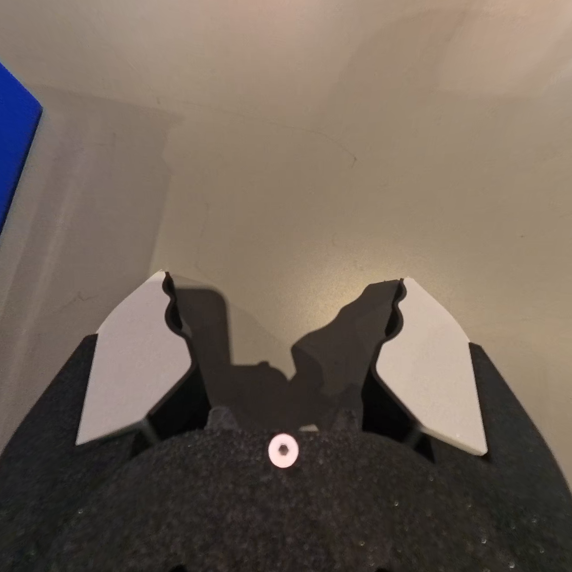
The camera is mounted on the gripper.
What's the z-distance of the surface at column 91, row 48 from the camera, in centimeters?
15.4cm.

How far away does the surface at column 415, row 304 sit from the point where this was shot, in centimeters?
9.8cm, roughly.

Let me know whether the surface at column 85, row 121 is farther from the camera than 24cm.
no

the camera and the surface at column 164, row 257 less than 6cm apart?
no

